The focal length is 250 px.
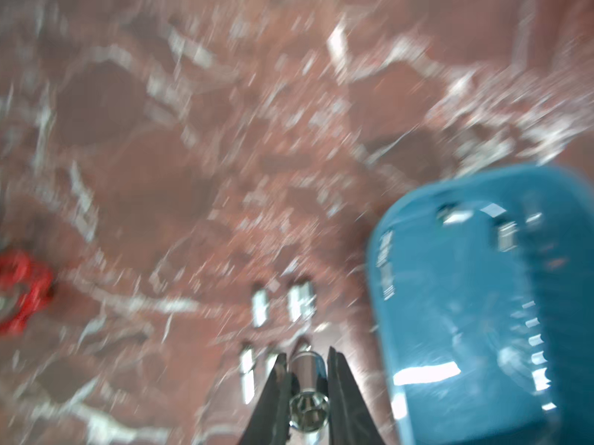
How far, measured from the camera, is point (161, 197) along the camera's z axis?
229 mm

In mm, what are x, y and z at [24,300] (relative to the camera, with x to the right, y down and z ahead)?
(-211, 57, 205)

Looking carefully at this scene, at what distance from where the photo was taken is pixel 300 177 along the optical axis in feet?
0.748

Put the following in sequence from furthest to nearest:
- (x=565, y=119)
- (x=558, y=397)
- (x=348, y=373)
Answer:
(x=565, y=119), (x=558, y=397), (x=348, y=373)

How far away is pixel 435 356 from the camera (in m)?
0.216

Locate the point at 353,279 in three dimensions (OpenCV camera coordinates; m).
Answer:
(0.052, 0.048, 0.223)

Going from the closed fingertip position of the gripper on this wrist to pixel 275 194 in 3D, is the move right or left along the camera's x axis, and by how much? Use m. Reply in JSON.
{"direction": "left", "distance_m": 0.024}

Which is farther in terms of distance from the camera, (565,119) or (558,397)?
(565,119)

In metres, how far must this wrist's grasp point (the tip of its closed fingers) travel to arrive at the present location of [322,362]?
0.006

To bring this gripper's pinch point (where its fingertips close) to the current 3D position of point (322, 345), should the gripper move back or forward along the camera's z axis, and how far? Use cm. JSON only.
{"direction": "forward", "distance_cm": 12.5}

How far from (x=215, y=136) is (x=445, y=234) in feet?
0.738

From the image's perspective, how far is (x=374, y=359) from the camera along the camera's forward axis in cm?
21.9

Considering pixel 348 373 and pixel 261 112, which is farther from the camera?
pixel 261 112

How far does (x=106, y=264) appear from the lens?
0.227 metres

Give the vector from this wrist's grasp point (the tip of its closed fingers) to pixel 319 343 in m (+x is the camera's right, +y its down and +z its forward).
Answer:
(0.016, 0.050, 0.125)

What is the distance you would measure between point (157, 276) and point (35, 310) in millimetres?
90

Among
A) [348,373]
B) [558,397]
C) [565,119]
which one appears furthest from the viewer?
[565,119]

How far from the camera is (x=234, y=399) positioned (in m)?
0.219

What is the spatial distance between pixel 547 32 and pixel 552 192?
0.177m

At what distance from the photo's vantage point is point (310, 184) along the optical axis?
8.96 inches

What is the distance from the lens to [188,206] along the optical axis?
22.8cm

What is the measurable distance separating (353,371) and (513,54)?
32.0 cm

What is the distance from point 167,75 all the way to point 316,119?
0.463ft

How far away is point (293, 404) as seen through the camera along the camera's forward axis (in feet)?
0.257

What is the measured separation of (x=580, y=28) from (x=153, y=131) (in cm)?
42.1

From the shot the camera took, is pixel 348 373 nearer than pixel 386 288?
Yes

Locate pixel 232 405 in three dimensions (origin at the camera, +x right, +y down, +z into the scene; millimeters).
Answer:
(-55, 148, 219)
